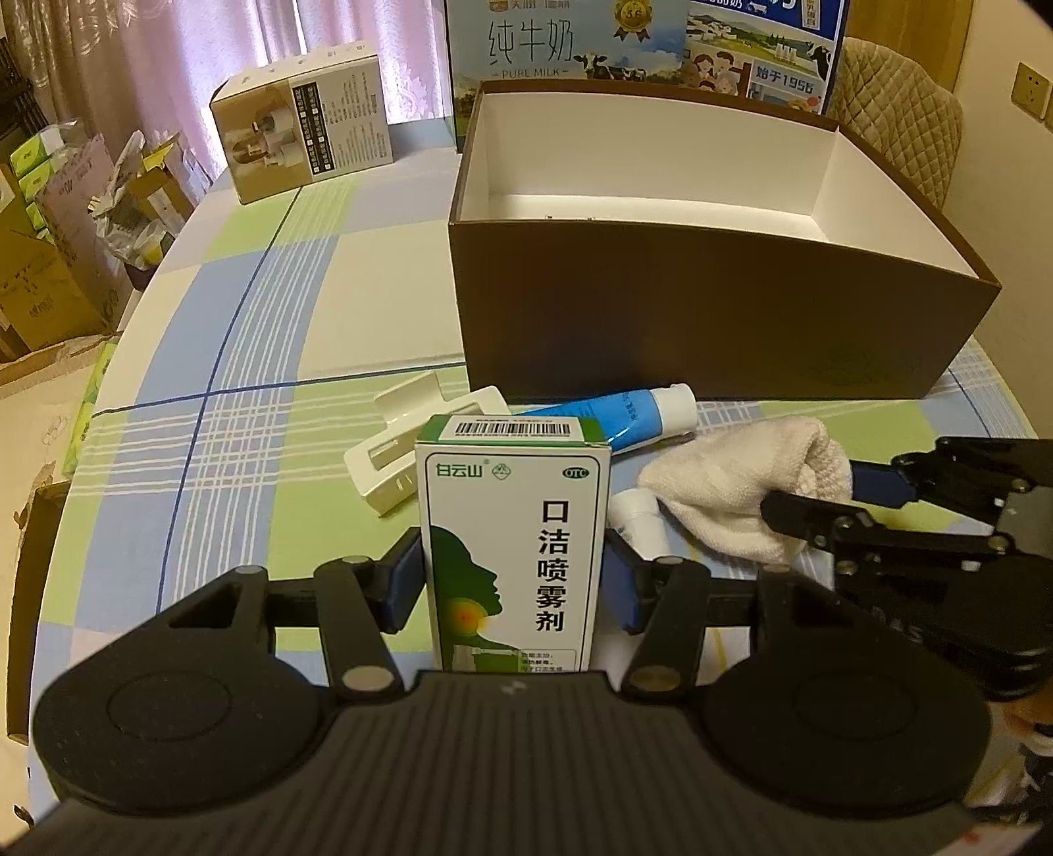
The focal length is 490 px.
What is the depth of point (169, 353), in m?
0.32
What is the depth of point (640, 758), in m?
0.05
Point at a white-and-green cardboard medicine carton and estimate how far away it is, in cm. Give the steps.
Position in the image: (513, 492)
Opposite edges: (423, 542), (602, 546)
Size in the image = √((602 - 423)² + (546 - 542)²) = 179 px
Real size ≈ 5.0 cm
Distance from the camera = focal length · real size / size in the image = 490 · 5.0 / 179 = 13.7 cm
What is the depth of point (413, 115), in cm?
122.4
